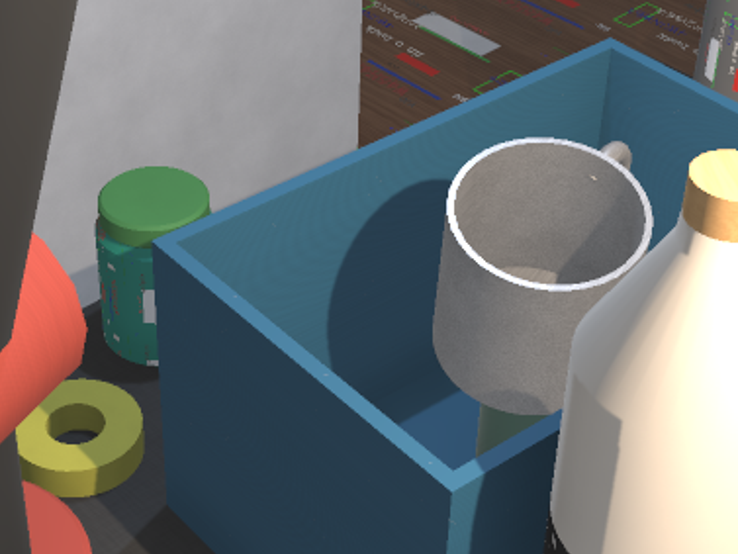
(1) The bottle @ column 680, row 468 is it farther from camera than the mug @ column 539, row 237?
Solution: No
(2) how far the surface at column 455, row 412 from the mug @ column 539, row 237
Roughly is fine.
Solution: About 14 centimetres apart.
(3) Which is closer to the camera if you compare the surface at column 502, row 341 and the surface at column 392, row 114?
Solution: I'd say the surface at column 502, row 341.
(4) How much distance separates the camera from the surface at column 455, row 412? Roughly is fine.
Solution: 90 centimetres or so.
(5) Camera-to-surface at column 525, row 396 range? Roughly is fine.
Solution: The surface at column 525, row 396 sits about 75 centimetres away.
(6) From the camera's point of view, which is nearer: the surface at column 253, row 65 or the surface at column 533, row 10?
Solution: The surface at column 253, row 65, I think.
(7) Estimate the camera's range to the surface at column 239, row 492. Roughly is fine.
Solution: The camera is 76 centimetres from the surface at column 239, row 492.
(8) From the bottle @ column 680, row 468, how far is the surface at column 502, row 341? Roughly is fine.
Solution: 18 centimetres or so.
